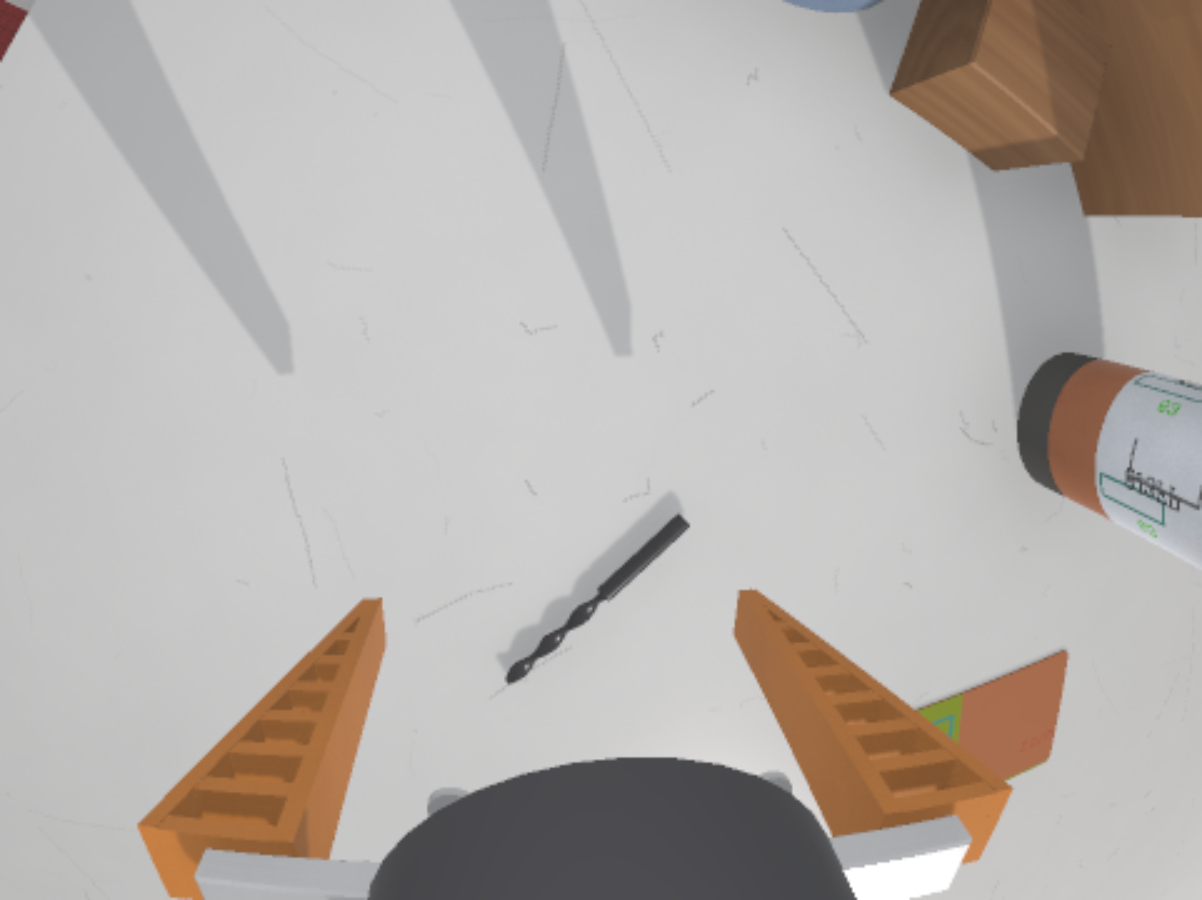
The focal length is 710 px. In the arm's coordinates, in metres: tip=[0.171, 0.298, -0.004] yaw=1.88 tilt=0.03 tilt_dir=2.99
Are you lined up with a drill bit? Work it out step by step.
Drill bit: pixel (603, 593)
Going straight down, the gripper lands at: (551, 554)
Offset right in the image ~ 0.013 m
Offset up in the image ~ -0.009 m
Image right, in the arm's axes = (cos(yaw), sin(yaw)) = (cos(1.88), sin(1.88)) = (-0.304, 0.953)
Image up, in the arm's axes = (-sin(yaw), cos(yaw)) = (-0.953, -0.304)
Move = offset right * image right + offset up * image up = 0.013 * (-0.304, 0.953) + (-0.009) * (-0.953, -0.304) = (0.005, 0.015) m
Goal = tip + move = (0.171, 0.298) + (0.005, 0.015) = (0.176, 0.313) m
Distance to move = sqrt(0.005**2 + 0.015**2) = 0.016 m
Lined up (within 0.02 m)? 0.016 < 0.02, so yes
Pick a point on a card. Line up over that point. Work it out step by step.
Card: pixel (1005, 716)
Going straight down, the gripper lands at: (551, 554)
Offset right in the image ~ 0.166 m
Offset up in the image ~ -0.068 m
Image right, in the arm's axes = (cos(yaw), sin(yaw)) = (cos(1.88), sin(1.88)) = (-0.304, 0.953)
Image up, in the arm's axes = (-sin(yaw), cos(yaw)) = (-0.953, -0.304)
Move = offset right * image right + offset up * image up = 0.166 * (-0.304, 0.953) + (-0.068) * (-0.953, -0.304) = (0.014, 0.179) m
Goal = tip + move = (0.171, 0.298) + (0.014, 0.179) = (0.185, 0.477) m
Distance to move = sqrt(0.014**2 + 0.179**2) = 0.180 m
Lined up before the move (within 0.02 m)? 0.180 >= 0.02, so no
